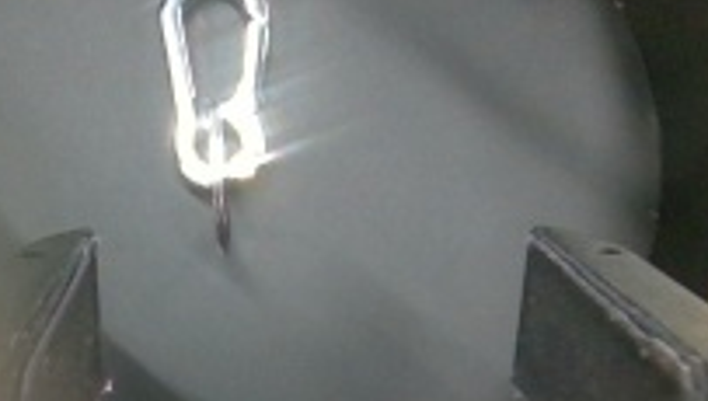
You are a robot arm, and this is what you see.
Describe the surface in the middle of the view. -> It is a plain, smooth grey surface with a curved edge on the right and a darker area beyond it.
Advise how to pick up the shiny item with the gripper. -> Line the jaws up on either side of its narrow metal frame, then close them gently so it doesn't slip or twist.
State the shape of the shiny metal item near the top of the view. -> An elongated loop narrowing to a small ring
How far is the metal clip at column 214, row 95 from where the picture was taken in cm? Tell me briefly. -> I'd say 16.1cm.
